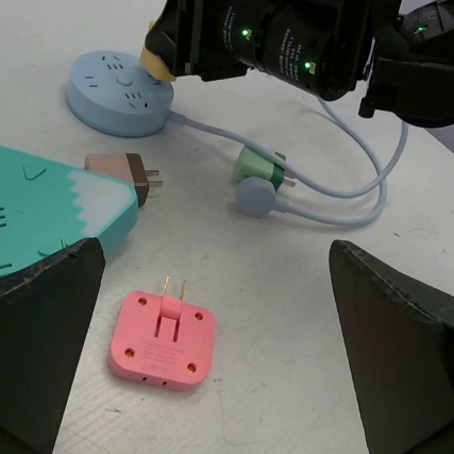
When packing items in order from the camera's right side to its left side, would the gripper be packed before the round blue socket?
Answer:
Yes.
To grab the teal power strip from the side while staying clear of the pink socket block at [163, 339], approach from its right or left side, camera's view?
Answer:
Left.
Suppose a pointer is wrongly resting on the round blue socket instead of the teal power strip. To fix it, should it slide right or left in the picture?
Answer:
Left.
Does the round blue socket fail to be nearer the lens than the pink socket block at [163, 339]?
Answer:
Yes.
